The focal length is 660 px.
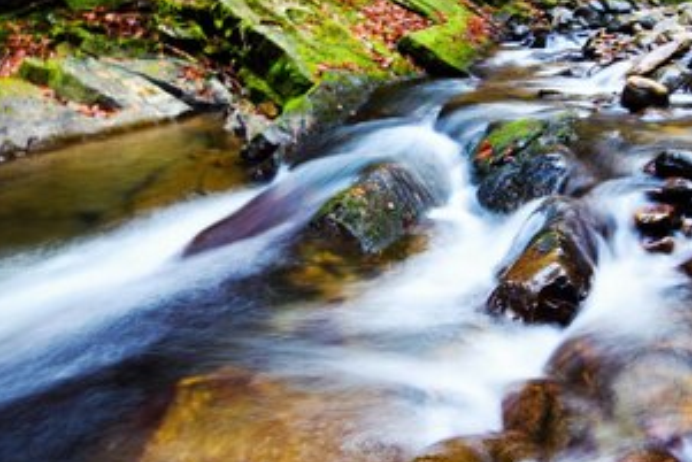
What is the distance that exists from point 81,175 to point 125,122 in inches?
54.4

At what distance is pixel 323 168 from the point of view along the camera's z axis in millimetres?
5990

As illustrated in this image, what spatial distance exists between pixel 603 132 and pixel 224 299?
3.87 metres

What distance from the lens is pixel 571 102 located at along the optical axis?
756cm

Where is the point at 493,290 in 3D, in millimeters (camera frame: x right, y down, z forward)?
(890, 346, 3934)

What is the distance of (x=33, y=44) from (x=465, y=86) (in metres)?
5.60

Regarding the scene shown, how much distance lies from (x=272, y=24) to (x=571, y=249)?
5.71m

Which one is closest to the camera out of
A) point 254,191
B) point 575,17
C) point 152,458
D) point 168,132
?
point 152,458

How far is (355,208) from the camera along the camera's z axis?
4944 millimetres

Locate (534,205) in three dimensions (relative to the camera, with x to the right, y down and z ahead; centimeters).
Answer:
(145, -20, 493)

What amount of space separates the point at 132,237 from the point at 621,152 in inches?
164

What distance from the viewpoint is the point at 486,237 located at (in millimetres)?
4865

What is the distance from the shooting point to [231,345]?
3718 millimetres

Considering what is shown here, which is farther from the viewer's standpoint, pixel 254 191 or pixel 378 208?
pixel 254 191

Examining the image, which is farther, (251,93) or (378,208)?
(251,93)

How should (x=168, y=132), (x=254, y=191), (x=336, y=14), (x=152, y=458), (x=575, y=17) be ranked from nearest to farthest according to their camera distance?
(x=152, y=458)
(x=254, y=191)
(x=168, y=132)
(x=336, y=14)
(x=575, y=17)

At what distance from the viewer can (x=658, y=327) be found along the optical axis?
11.0ft

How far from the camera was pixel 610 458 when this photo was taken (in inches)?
102

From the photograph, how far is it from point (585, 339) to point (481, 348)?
55 cm

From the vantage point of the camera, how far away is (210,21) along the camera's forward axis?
29.2 feet

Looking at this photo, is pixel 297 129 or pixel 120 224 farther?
pixel 297 129

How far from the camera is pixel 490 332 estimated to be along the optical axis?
3713mm

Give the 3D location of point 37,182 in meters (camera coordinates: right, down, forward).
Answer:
(-2.84, -0.48, 6.38)
